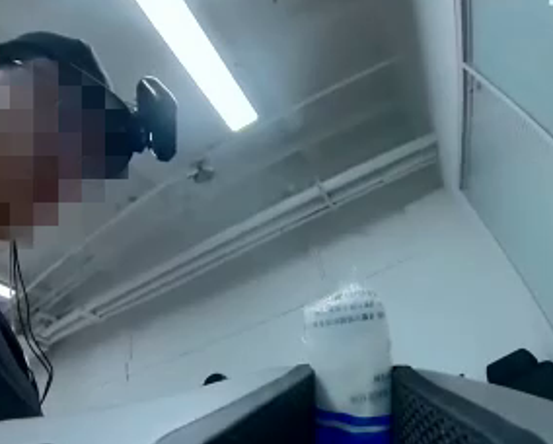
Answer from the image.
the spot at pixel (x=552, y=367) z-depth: 1.320 m
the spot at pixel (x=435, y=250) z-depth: 2.348 m
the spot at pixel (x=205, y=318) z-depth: 3.095 m
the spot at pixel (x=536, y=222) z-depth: 1.337 m
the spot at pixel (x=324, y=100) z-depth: 2.557 m
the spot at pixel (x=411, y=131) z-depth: 2.702 m
